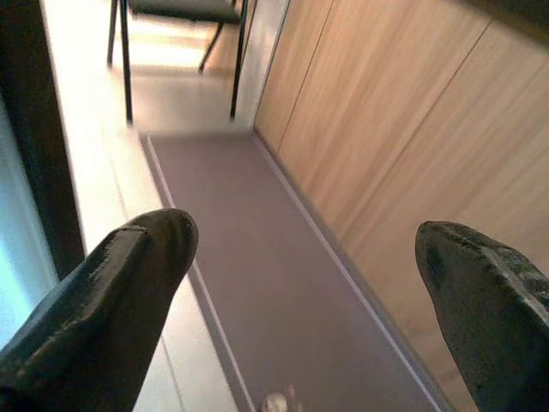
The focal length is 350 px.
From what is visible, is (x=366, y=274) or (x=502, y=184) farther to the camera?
(x=366, y=274)

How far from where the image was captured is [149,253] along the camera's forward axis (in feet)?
0.241

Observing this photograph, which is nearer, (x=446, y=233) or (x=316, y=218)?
(x=446, y=233)

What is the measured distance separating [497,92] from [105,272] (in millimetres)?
818

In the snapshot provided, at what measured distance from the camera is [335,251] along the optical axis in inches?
43.65

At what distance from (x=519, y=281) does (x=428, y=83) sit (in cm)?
85.3

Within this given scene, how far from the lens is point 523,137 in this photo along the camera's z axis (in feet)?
2.169

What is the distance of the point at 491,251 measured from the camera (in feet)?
0.239

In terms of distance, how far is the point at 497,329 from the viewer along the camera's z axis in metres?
0.067

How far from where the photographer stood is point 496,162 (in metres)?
0.709

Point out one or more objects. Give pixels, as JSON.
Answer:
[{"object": "brown mat", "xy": [283, 293]}]

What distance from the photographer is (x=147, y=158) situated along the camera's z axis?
4.049 ft

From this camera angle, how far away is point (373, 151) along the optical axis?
3.177 feet

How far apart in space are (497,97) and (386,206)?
1.240 ft

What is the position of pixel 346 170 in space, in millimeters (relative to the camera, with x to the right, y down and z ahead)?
(221, -98, 1074)

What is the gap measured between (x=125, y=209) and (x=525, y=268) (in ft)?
3.682

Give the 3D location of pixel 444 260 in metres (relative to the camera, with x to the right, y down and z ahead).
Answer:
(0.043, 0.015, 0.087)

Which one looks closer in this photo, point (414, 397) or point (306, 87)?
point (414, 397)
